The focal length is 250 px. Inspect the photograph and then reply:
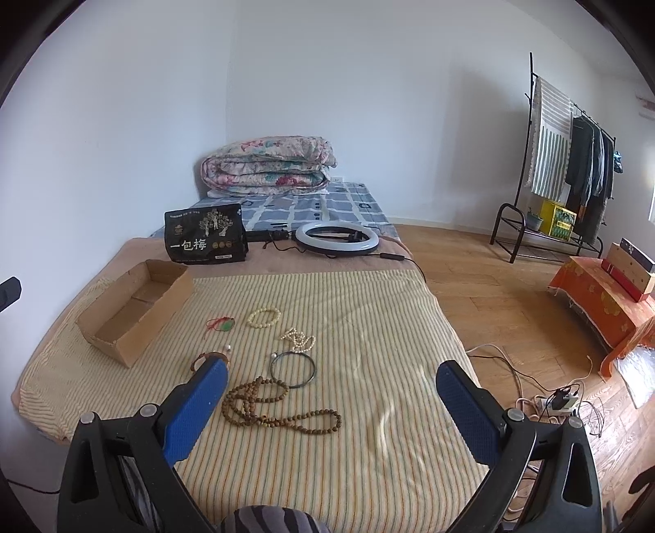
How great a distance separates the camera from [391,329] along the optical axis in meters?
0.456

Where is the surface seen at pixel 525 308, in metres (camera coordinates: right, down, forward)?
(1.063, 0.128, 1.057)

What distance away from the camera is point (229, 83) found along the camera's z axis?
1.268 m

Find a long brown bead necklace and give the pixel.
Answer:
(265, 421)

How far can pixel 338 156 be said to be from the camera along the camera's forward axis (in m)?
1.631

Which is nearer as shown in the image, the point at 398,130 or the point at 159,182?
the point at 159,182

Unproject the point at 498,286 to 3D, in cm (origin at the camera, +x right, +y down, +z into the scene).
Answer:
(97.9, 0.9, 122.9)

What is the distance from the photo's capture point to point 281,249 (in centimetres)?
71.1

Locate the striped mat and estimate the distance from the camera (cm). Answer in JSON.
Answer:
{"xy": [369, 312], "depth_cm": 49.3}

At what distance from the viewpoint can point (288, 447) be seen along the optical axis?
10.41 inches

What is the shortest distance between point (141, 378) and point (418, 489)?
44.1 centimetres

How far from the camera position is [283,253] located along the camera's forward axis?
69.6cm

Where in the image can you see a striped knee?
[270,520]

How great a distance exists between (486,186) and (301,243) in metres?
1.857

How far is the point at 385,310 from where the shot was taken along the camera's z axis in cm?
49.7

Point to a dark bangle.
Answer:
(294, 370)

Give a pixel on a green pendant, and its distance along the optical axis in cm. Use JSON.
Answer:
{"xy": [221, 325], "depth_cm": 44.0}

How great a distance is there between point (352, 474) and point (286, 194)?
131.8 centimetres

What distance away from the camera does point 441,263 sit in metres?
1.417

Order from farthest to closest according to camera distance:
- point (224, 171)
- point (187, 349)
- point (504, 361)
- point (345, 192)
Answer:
point (345, 192) > point (224, 171) > point (504, 361) > point (187, 349)

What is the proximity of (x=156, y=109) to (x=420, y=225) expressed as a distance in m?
1.948

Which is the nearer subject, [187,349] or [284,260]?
[187,349]

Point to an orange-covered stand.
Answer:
(602, 299)
